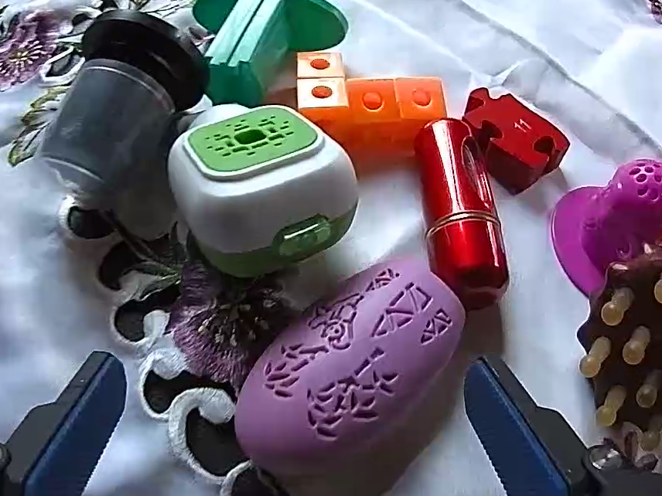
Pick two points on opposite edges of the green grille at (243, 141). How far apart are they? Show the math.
Physical size ≈ 3.5 cm
Edges: (198, 156), (305, 121)
Size in the image = √((305 - 198)² + (156 - 121)²) = 113 px
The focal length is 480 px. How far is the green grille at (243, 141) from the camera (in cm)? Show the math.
Depth = focal length · physical size / size in the image = 480 · 3.5 / 113 = 14.9 cm
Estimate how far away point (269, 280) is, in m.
0.163
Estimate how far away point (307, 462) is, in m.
0.115
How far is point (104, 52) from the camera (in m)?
0.164
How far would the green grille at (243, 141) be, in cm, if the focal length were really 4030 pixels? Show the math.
Depth = focal length · physical size / size in the image = 4030 · 3.5 / 113 = 124.8 cm
